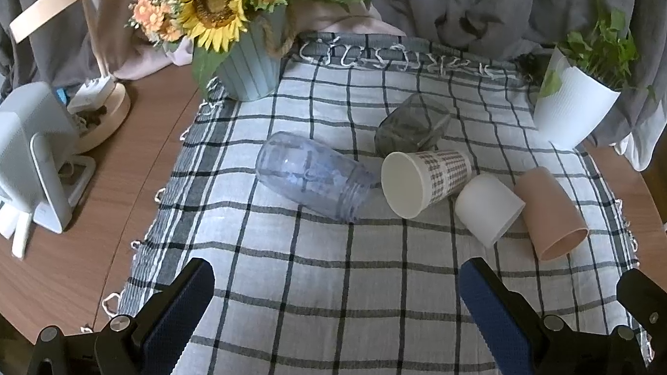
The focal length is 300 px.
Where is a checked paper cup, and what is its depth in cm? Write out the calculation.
Location: (425, 178)
Endpoints: (426, 151), (428, 207)
Size in pixels = sqrt((428 - 426)^2 + (207 - 151)^2) = 56 px
Actual size: about 5.9 cm
Depth = focal length * actual size / size in pixels = 300 * 5.9 / 56 = 31.6 cm
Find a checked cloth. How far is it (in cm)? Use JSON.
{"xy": [340, 308], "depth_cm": 27.5}
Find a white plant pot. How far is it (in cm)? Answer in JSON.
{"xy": [576, 102], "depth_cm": 34.6}
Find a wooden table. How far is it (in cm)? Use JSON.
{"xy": [110, 224], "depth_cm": 32.1}
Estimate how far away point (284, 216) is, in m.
0.338
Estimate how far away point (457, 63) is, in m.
0.517
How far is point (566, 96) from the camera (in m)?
0.358
